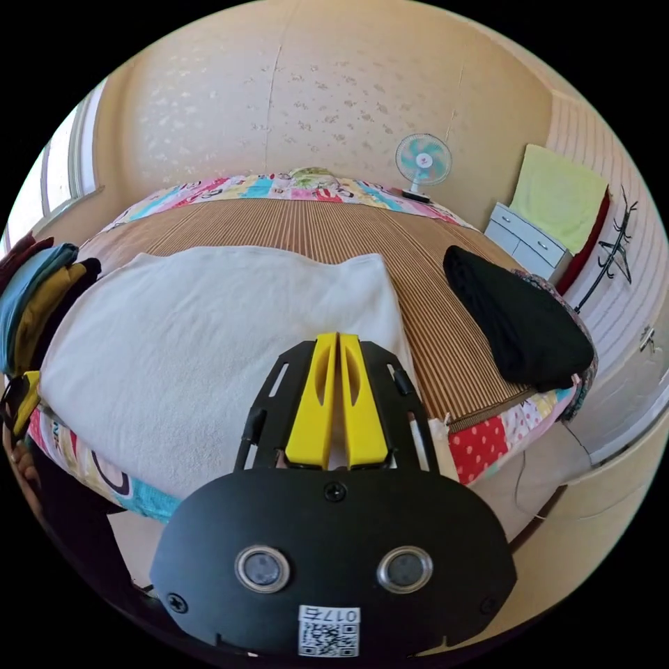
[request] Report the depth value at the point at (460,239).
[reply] Maybe 634 millimeters.
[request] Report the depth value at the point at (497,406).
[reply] Maybe 192 millimeters.
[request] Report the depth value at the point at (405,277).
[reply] Maybe 353 millimeters.
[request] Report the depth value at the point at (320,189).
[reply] Maybe 842 millimeters.
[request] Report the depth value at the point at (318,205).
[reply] Maybe 619 millimeters.
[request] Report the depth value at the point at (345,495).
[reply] Maybe 44 millimeters.
